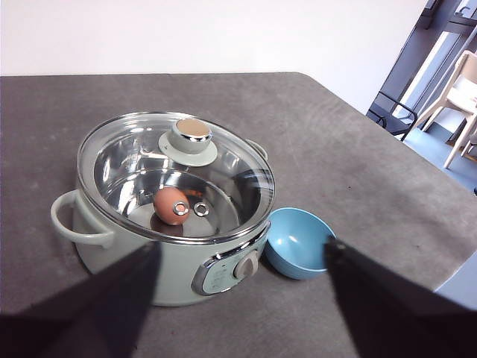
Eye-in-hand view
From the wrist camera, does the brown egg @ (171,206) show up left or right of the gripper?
Left
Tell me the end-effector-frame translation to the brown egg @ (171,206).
Left by 9.8 centimetres; down by 12.1 centimetres; forward by 29.8 centimetres
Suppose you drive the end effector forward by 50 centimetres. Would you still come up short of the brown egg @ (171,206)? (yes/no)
No
